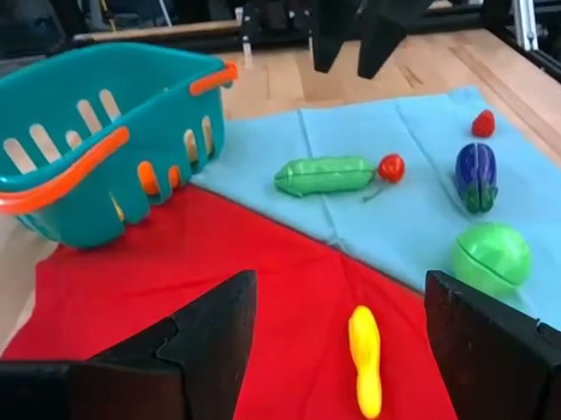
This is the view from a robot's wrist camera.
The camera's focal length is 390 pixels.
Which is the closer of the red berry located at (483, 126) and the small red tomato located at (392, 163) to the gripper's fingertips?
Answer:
small red tomato
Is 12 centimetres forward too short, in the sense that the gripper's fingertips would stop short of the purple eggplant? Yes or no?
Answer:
yes
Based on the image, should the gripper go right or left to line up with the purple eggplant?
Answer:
right
